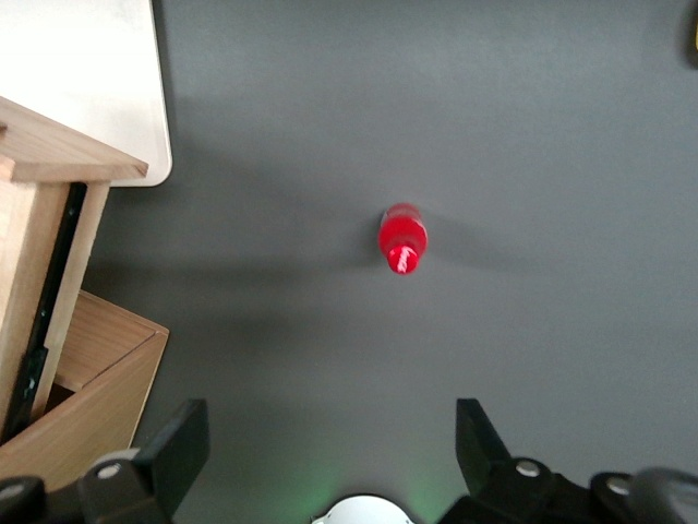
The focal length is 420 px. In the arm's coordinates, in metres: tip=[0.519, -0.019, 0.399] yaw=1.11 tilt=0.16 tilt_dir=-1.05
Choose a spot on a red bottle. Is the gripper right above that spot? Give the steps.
Red bottle: pixel (404, 240)
Going straight down, the gripper lands at: (374, 221)
Offset right in the image ~ 0.035 m
Offset up in the image ~ 0.008 m (measured parallel to the ground, though from here the point appears below the landing spot)
Image right, in the arm's axes = (cos(yaw), sin(yaw)) = (cos(1.11), sin(1.11)) = (0.445, 0.896)
Image up, in the arm's axes = (-sin(yaw), cos(yaw)) = (-0.896, 0.445)
Move = offset right * image right + offset up * image up = 0.035 * (0.445, 0.896) + 0.008 * (-0.896, 0.445) = (0.008, 0.035) m
New position = tip + move = (0.519, -0.019) + (0.008, 0.035) = (0.527, 0.016) m
Distance to move = sqrt(0.008**2 + 0.035**2) = 0.036 m
Lined up (within 0.02 m)? 0.036 >= 0.02, so no
